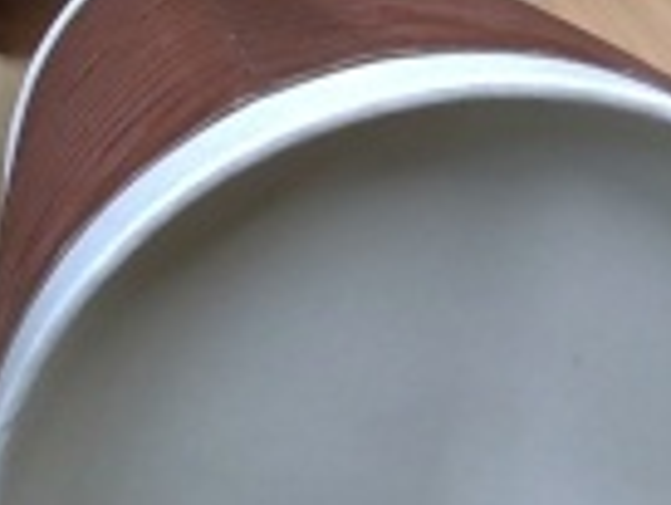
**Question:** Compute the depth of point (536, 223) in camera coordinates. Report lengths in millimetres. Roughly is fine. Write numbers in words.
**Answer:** sixty-three millimetres

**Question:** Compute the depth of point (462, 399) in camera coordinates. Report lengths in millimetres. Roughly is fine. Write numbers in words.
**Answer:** sixty-six millimetres

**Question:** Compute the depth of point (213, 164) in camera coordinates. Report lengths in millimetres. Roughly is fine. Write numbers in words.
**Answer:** fifty-six millimetres

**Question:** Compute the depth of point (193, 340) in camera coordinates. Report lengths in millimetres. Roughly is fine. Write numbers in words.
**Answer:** sixty-three millimetres

